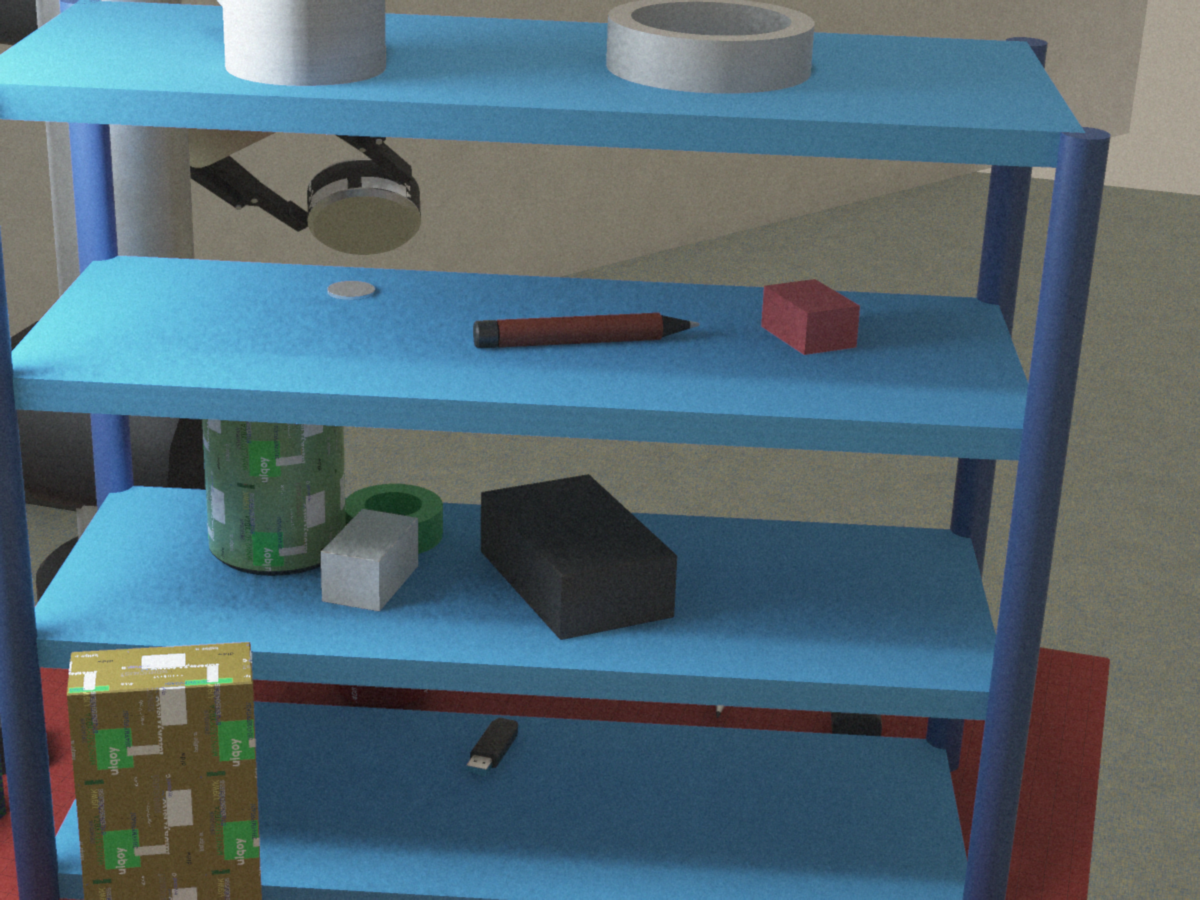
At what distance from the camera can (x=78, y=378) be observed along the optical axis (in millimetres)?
951

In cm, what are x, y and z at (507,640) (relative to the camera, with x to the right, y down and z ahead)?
(-4.7, 9.6, 102.1)

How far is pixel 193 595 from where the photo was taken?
1.053 m

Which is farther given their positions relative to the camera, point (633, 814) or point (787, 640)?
point (633, 814)

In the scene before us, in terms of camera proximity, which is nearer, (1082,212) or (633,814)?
(1082,212)

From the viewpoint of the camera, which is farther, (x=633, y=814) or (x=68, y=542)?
(x=68, y=542)

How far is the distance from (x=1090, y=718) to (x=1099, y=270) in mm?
3766

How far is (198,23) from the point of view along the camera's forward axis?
3.337 feet

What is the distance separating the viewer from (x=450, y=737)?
1197 mm

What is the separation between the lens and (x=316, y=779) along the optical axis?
45.33 inches

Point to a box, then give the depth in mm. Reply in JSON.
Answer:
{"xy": [577, 556], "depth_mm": 1027}

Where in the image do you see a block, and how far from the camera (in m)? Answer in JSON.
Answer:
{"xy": [369, 559], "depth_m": 1.033}

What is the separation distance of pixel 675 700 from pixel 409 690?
11.51 inches

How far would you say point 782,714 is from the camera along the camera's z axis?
126.4 cm

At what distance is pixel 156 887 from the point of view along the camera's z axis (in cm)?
97.2

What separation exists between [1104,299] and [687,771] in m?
3.726

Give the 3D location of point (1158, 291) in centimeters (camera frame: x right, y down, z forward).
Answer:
(131.2, -37.2, 475.1)

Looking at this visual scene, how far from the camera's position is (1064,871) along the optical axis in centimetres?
112.1
